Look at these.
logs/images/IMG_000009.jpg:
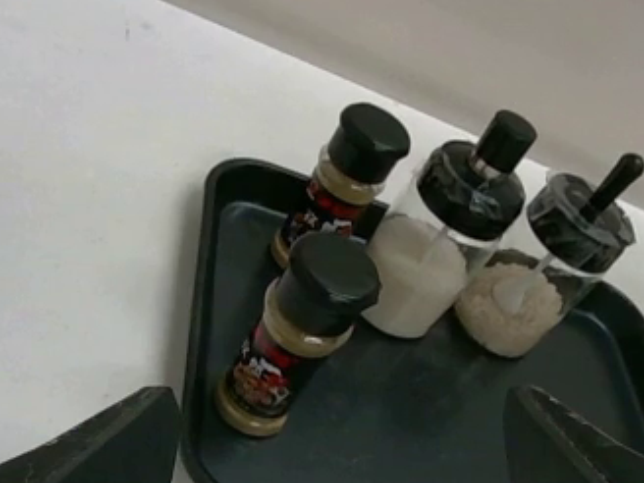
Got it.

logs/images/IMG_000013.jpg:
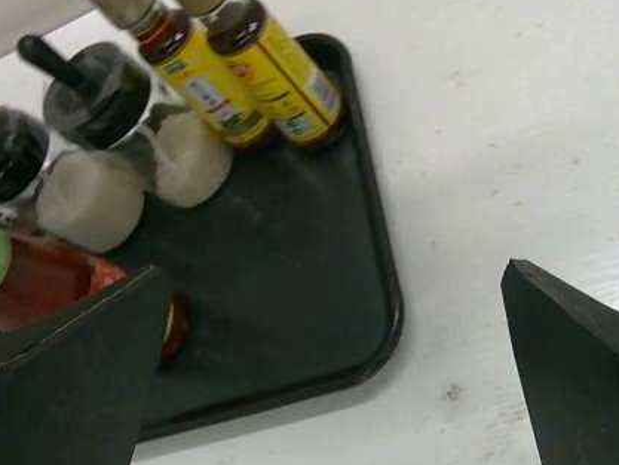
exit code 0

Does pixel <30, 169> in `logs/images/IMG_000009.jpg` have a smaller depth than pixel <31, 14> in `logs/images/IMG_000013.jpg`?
yep
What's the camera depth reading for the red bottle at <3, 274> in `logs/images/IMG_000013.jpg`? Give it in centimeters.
27.9cm
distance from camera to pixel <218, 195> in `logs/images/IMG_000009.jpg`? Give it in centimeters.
46.4cm
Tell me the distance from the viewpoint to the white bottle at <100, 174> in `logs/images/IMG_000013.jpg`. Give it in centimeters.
40.6cm
